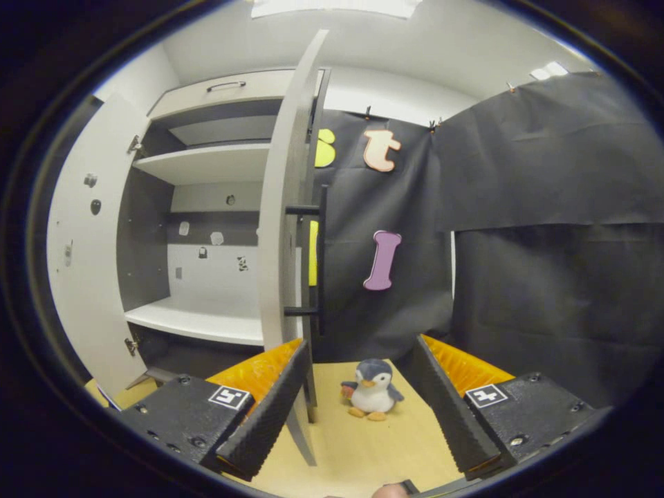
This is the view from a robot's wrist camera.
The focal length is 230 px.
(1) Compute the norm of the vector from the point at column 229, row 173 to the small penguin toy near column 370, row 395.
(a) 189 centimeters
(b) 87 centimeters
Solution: b
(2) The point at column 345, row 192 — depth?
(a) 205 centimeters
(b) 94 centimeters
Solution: b
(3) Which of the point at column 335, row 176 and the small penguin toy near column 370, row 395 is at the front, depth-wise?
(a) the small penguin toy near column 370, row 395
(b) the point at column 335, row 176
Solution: a
